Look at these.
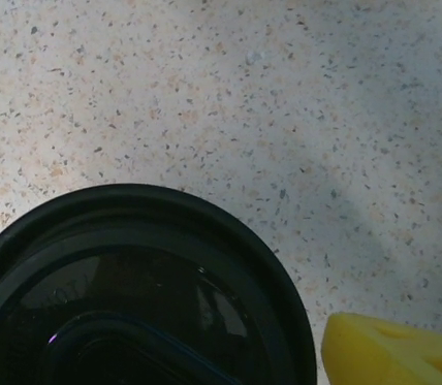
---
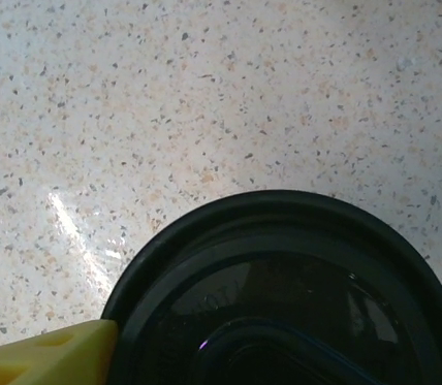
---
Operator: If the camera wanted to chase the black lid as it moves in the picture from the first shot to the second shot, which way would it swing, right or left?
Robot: right
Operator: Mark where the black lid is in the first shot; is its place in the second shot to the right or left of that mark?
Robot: right
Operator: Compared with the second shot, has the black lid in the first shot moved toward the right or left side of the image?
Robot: left
